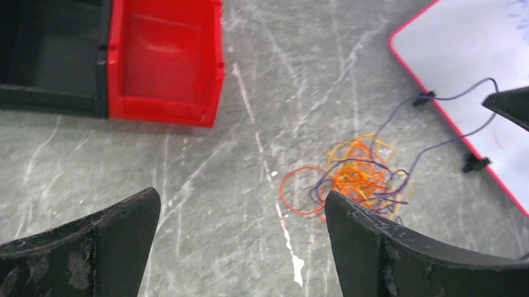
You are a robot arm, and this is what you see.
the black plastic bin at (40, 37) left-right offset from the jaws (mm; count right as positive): -255
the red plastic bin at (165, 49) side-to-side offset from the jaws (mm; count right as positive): -119
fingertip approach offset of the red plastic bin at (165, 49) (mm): 287
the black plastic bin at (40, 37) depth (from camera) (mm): 344
